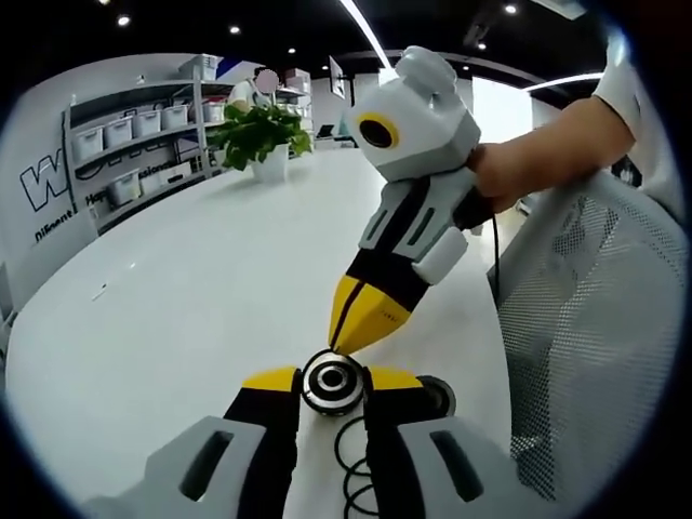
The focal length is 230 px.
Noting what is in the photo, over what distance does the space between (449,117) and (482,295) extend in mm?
194

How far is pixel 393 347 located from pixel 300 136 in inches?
28.52

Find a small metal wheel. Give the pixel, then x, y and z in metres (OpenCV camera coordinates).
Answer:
(330, 385), at (-0.007, 0.079, 0.134)

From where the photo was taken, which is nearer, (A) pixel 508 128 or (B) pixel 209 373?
(B) pixel 209 373

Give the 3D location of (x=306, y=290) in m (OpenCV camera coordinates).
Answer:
(-0.038, 0.029, 0.245)

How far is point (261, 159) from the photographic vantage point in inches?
26.38

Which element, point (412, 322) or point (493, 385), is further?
point (412, 322)

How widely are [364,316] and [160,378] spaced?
7.63 inches

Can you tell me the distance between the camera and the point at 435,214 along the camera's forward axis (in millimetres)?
118

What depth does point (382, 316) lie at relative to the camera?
0.390 feet

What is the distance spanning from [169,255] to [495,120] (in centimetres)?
598.5

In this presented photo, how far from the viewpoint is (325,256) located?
11.79 inches

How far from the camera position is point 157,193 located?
5.080 feet

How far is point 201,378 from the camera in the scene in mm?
148

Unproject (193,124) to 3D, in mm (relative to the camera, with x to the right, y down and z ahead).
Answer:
(-1469, -1374, 1605)

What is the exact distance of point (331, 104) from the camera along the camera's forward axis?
15.257ft

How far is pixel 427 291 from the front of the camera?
0.763ft

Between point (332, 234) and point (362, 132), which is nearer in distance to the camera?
point (362, 132)
